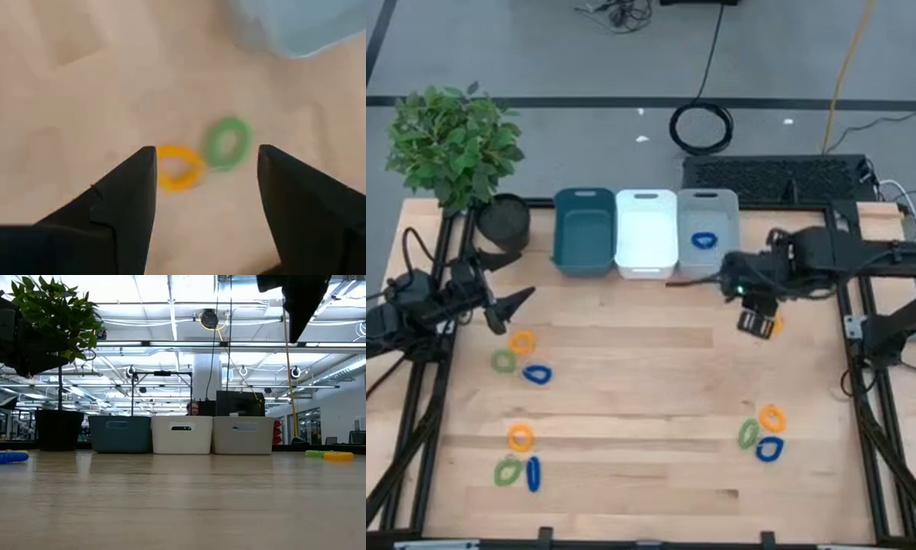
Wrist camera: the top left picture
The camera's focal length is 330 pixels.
Sideways adjustment for the orange keychain located at (179, 167) (meters)?

Left by 0.005 m

Report the distance the orange keychain located at (179, 167) lies ahead of the fingertips along the gripper's heading. I need it in meters.

0.182 m

Vertical offset of the orange keychain located at (179, 167) w.r.t. gripper axis, end-effector frame. I need it in meters.

Down by 0.116 m

